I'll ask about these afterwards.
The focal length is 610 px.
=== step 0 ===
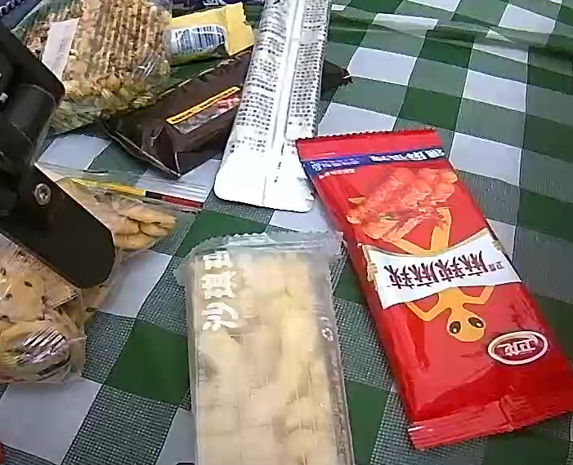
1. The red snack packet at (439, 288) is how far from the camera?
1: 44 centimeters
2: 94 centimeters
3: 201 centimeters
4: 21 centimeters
4
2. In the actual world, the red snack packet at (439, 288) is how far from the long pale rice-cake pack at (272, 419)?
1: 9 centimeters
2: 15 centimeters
1
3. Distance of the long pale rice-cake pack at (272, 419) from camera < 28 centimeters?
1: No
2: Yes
2
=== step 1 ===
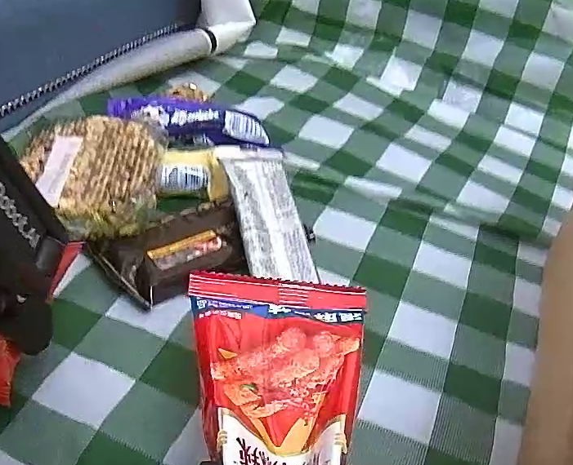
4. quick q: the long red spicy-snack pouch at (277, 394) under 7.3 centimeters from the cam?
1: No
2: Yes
1
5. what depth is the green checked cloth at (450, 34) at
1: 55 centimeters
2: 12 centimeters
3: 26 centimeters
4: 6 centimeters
1
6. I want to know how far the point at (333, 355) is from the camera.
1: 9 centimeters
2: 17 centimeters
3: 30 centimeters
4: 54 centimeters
2
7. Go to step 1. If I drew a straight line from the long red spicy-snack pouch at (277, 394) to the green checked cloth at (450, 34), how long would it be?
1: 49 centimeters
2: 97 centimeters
1
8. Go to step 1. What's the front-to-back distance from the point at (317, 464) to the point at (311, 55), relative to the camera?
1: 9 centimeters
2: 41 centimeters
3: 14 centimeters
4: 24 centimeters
2
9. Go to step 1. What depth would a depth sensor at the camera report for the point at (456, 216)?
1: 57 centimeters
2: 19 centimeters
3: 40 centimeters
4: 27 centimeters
3
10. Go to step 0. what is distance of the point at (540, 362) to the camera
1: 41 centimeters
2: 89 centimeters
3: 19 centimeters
3
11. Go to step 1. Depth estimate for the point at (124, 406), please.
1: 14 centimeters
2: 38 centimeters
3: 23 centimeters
3
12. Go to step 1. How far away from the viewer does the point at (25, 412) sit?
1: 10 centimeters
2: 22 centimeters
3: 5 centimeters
2
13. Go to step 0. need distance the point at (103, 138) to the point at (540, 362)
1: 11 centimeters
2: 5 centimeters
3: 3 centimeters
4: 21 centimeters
4
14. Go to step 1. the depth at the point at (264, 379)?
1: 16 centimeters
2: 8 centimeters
1
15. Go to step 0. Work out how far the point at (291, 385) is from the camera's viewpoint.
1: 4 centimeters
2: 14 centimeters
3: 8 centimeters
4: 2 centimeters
2
